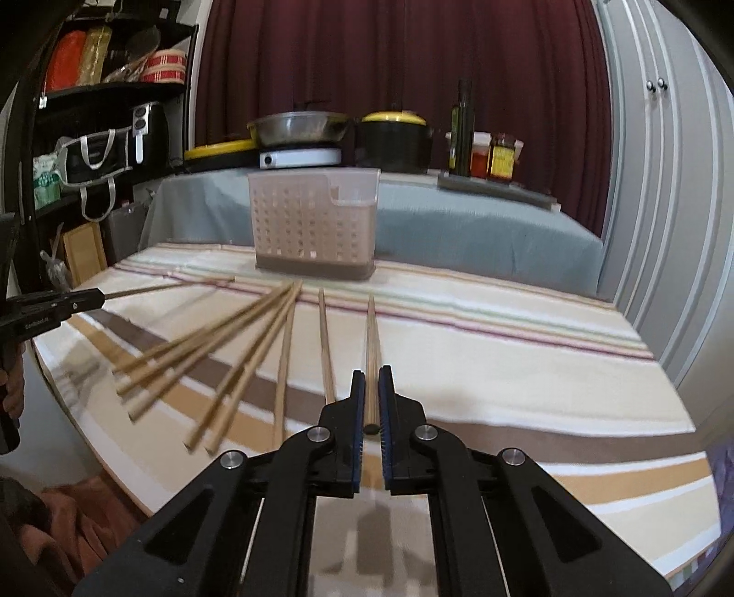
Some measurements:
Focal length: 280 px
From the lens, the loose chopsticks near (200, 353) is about 9 in away.
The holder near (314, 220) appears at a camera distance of 14 in.
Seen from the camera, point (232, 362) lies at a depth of 9 in.
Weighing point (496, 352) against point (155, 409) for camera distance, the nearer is point (155, 409).
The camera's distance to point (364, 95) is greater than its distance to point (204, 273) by 19 in.
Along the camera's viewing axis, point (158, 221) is 28 in out.
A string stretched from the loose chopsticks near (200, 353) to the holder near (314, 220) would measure 9 in.
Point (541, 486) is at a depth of 2 in.
